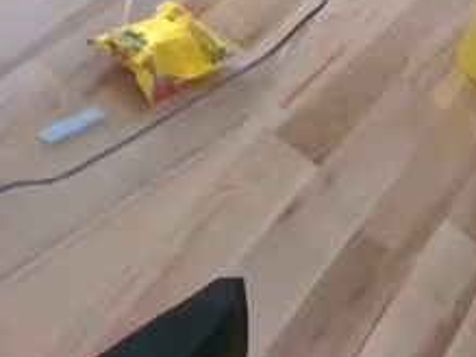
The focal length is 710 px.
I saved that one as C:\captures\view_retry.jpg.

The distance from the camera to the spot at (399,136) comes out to 500 millimetres.
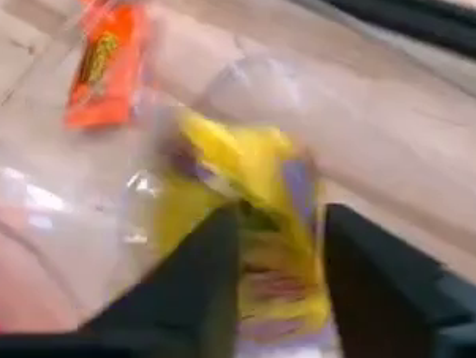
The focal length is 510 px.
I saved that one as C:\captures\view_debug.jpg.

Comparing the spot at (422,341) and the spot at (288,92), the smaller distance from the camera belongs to the spot at (422,341).
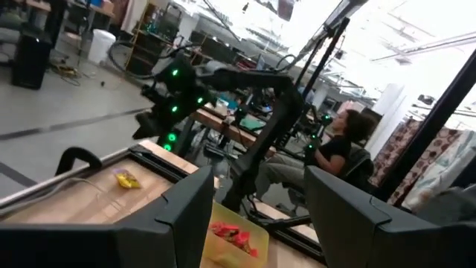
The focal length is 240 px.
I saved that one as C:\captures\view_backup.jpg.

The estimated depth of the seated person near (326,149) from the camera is 2065 millimetres.
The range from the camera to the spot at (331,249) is 81 millimetres.
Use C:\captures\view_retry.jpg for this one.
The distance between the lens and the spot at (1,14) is 470 millimetres.
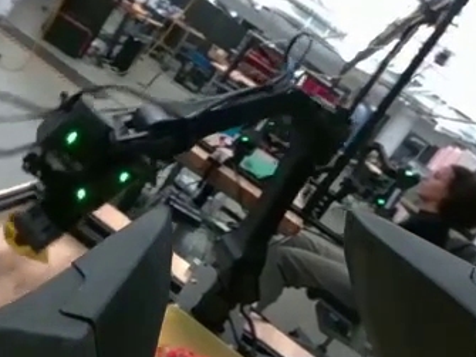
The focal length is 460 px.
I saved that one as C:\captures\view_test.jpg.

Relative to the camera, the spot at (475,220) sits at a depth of 2156 millimetres.
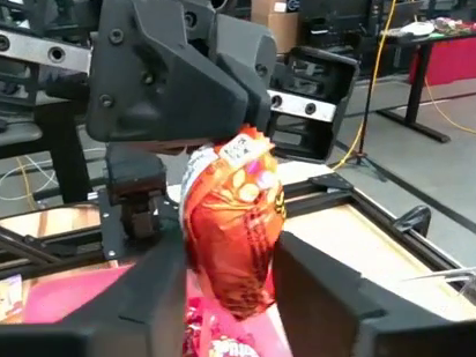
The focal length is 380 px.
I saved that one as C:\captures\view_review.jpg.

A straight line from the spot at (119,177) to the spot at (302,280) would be 443 millimetres long.
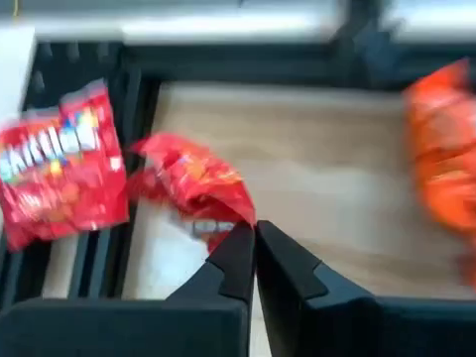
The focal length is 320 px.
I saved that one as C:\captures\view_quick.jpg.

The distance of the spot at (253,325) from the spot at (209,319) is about 132 millimetres.
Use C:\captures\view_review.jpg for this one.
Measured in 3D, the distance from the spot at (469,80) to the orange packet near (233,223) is 4924 millimetres.
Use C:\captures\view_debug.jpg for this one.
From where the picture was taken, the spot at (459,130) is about 269 millimetres away.
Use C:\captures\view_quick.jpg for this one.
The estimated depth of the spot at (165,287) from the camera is 168 millimetres.
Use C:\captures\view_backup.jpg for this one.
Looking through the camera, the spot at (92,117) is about 2849 millimetres away.
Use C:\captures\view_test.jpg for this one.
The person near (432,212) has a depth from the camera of 2175 millimetres.
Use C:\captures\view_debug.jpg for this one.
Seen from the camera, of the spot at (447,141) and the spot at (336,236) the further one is the spot at (447,141).
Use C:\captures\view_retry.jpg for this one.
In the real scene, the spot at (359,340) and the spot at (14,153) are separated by 224 millimetres, point to point.
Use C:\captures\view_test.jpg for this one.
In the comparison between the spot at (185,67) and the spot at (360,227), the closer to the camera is the spot at (360,227).
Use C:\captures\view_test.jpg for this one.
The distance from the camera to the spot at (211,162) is 1822 millimetres.
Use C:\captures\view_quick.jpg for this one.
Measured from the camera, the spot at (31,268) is 177 millimetres away.
